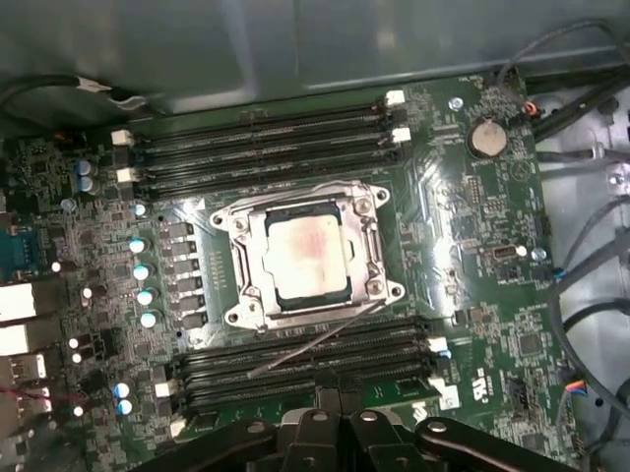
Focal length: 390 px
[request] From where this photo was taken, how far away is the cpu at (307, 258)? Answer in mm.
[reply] roughly 217 mm
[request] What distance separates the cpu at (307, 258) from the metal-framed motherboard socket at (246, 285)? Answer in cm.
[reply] roughly 3.8 cm
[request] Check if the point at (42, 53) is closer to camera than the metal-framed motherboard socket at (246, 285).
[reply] yes
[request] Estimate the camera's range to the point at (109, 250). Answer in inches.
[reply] roughly 8.7 in
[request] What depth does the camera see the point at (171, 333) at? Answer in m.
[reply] roughly 0.222 m
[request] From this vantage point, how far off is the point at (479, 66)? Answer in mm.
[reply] roughly 224 mm
